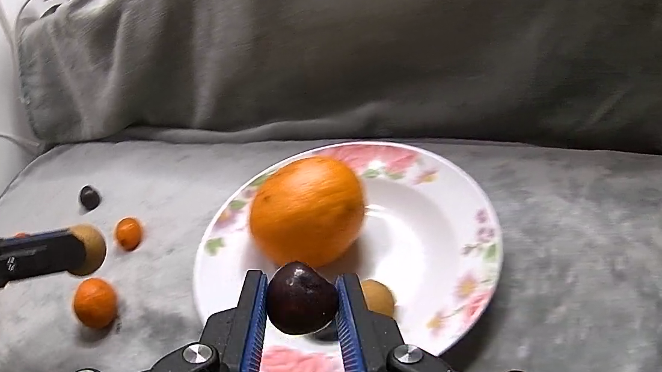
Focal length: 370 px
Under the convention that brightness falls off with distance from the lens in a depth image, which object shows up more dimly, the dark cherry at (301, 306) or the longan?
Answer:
the longan
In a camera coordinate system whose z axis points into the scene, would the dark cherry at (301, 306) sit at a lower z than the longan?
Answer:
yes
